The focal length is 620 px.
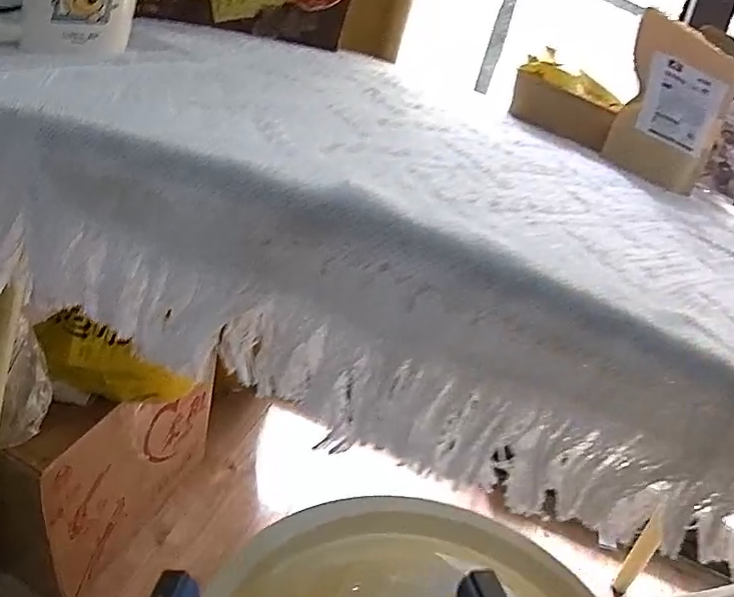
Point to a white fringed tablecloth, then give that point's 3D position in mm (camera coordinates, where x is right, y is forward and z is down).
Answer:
[334, 194], at (-14, 270, -46)

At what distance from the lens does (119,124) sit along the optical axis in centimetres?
28.6

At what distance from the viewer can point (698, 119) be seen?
1.963 feet

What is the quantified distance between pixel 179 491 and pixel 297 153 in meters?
0.83

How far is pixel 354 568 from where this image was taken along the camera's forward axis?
0.945 ft

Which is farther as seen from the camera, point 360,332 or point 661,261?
point 661,261

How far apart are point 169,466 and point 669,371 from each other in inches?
32.59

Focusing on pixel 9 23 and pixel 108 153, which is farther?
pixel 9 23

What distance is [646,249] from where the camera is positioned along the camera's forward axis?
361 mm

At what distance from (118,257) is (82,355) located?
434 millimetres

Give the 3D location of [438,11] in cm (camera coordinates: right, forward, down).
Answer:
(29.8, 231.3, -118.3)

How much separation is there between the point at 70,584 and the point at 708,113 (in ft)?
3.28

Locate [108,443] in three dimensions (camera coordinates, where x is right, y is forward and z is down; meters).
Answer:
(-0.324, 0.707, 0.173)

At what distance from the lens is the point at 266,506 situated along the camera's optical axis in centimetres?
101.6

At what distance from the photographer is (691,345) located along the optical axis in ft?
0.83

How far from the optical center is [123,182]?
0.28m

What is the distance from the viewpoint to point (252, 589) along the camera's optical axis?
0.24 metres

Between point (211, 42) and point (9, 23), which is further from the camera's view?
point (211, 42)
